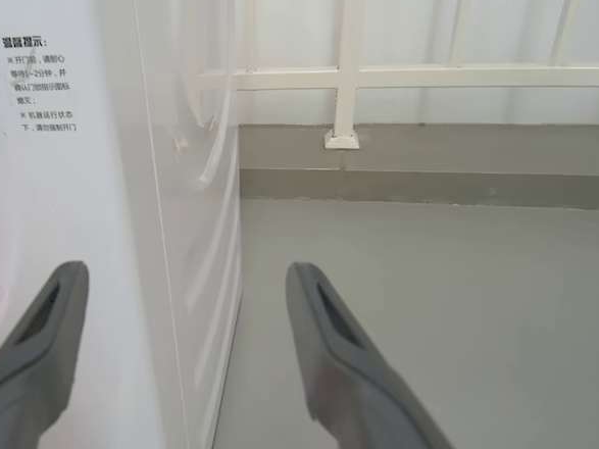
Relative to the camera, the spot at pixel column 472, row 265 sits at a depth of 0.921 meters.
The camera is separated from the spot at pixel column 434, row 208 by 1.061 meters.
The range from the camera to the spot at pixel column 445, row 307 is 0.829 meters.
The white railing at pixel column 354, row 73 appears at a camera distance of 1.001 meters.
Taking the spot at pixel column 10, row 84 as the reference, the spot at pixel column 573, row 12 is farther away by 0.818 meters.
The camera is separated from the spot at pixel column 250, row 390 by 0.649 meters.
